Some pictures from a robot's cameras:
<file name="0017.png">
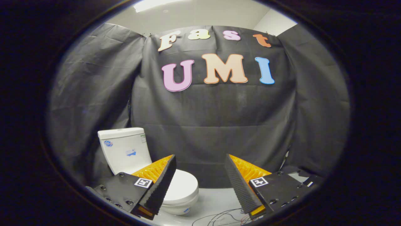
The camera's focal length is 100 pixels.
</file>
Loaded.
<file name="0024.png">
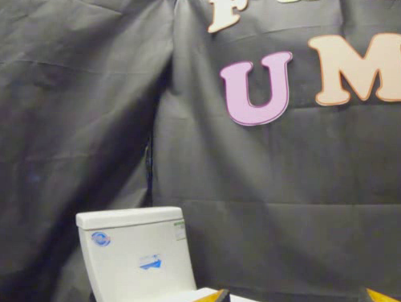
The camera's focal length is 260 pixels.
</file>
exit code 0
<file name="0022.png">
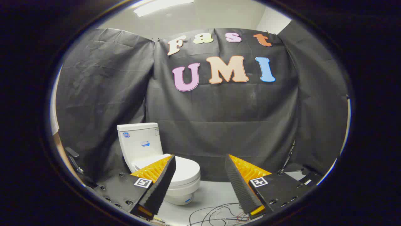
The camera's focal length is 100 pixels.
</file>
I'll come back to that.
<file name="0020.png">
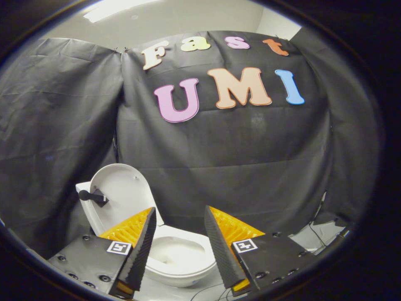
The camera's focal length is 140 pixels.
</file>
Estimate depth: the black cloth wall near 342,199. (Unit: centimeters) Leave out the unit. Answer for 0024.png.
73.5
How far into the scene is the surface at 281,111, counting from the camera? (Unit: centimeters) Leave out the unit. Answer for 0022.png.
74.7
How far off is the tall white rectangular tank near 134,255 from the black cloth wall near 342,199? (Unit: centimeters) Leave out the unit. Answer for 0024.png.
70.0
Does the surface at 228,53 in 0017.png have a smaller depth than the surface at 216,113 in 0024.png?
Yes
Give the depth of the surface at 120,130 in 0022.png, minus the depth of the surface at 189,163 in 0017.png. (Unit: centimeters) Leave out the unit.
-28.9
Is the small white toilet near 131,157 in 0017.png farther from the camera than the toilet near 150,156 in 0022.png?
No
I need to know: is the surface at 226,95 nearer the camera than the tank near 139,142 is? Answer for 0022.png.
No
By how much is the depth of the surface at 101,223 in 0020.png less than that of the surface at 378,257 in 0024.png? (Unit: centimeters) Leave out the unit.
25.0
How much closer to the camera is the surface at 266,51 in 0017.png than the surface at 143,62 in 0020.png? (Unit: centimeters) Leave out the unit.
13.8
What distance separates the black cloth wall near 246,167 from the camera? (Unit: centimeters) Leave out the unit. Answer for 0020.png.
76.7
